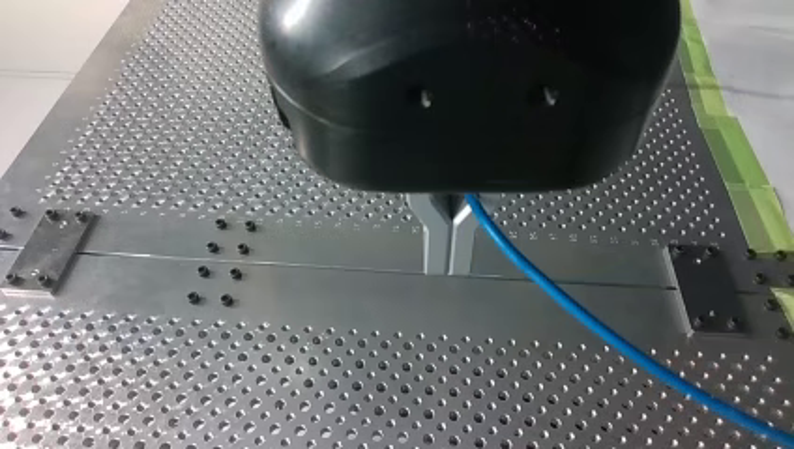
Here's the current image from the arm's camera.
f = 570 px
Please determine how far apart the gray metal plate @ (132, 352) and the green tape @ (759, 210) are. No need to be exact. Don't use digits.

Sixty-three centimetres.

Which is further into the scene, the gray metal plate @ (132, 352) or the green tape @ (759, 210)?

The green tape.

